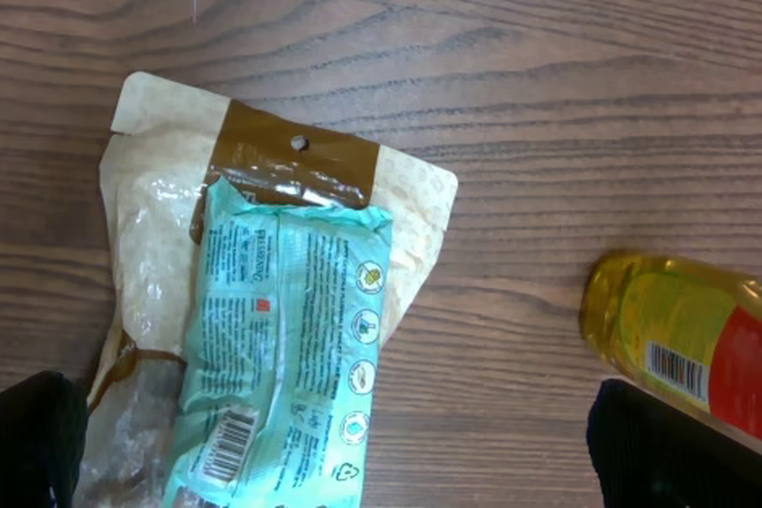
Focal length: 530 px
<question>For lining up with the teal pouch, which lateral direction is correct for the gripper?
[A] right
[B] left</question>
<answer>[B] left</answer>
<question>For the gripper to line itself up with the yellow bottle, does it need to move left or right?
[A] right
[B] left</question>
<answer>[A] right</answer>
